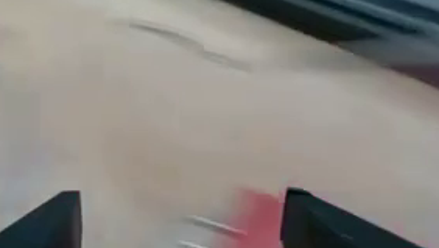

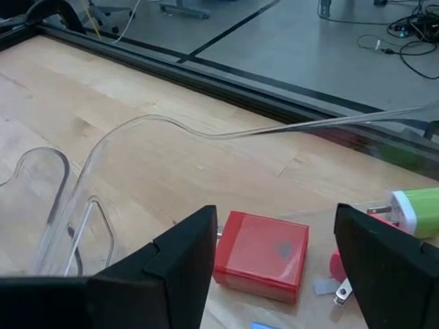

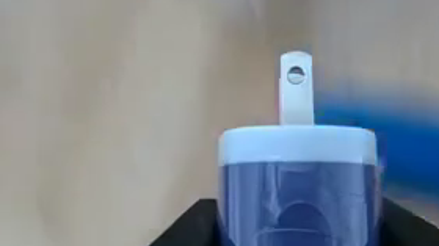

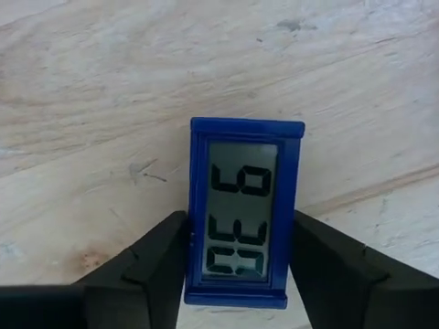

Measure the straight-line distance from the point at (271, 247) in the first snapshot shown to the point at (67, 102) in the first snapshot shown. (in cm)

roughly 16.6 cm

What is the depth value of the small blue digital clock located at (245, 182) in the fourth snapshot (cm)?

The depth is 9.4 cm.

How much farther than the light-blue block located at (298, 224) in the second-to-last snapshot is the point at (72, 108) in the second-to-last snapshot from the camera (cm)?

Approximately 17.4 cm.

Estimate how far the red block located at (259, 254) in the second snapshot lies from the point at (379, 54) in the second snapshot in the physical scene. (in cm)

Close to 212.7 cm.

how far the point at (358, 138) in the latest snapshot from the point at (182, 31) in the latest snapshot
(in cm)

They're about 7.0 cm apart.

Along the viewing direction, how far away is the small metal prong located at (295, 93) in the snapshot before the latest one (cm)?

It's 10.3 cm away.

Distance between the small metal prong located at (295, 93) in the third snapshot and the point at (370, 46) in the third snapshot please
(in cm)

Estimated: 16.8 cm.

